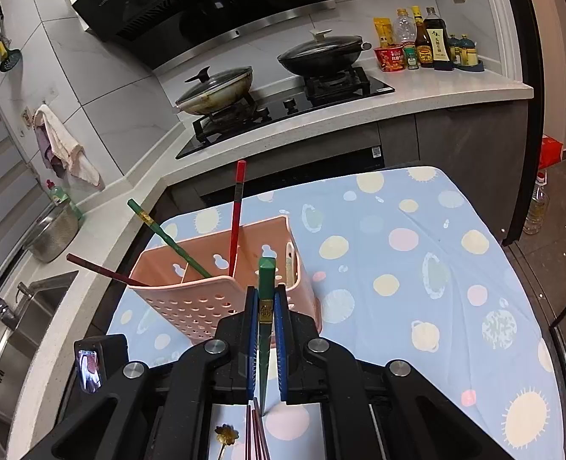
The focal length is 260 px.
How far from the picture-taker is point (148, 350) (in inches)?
13.63

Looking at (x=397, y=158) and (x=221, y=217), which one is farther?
(x=397, y=158)

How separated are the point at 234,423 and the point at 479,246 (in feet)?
1.30

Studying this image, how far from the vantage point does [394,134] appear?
0.68m

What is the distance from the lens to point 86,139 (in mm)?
676

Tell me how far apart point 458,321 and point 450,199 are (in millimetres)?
227

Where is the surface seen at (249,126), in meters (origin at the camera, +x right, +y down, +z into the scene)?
(-0.108, -0.344, 0.822)

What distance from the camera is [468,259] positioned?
296 millimetres

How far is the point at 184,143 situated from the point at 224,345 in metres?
1.09

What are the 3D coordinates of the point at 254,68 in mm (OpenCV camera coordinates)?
(-122, -755, 1057)

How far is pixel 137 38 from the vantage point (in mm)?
766

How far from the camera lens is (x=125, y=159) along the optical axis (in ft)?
2.63

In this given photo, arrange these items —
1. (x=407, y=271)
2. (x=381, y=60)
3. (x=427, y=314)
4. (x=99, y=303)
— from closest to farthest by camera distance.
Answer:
(x=427, y=314), (x=407, y=271), (x=99, y=303), (x=381, y=60)

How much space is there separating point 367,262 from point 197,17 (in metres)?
1.11

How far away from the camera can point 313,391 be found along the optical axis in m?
0.07

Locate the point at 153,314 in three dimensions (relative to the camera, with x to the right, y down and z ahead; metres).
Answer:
(-0.226, 0.148, 0.405)

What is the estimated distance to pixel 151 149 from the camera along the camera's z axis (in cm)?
94.3

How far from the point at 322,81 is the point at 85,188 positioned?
3.248 ft

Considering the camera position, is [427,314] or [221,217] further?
[221,217]

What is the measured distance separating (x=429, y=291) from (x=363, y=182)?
250 mm

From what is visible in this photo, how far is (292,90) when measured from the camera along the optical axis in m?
1.05

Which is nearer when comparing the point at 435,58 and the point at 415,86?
the point at 415,86

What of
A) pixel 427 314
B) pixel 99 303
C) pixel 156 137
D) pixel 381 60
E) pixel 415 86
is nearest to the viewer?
pixel 427 314
